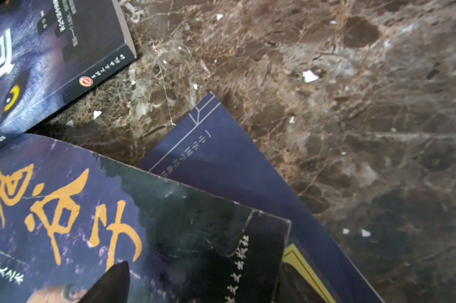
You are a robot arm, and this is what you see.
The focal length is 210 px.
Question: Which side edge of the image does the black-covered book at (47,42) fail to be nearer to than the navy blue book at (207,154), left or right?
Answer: Right

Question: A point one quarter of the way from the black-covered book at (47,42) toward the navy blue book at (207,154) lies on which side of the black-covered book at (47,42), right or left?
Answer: Right

